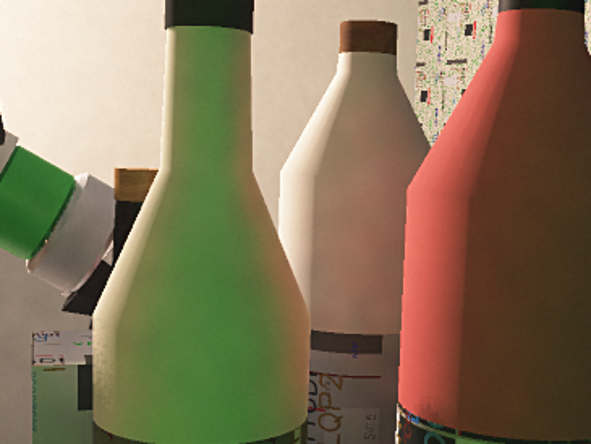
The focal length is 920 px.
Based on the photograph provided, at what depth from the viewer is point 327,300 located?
457 millimetres

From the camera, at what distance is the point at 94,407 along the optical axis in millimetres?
318

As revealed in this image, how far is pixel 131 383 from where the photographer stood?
0.298 meters

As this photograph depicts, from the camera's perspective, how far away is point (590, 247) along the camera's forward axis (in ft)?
0.940

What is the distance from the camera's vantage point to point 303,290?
18.31 inches

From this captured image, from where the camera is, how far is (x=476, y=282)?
29.4 centimetres

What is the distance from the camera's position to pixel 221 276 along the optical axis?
298 mm

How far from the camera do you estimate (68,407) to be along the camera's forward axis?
38.7 centimetres

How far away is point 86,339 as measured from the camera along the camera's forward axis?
432 mm
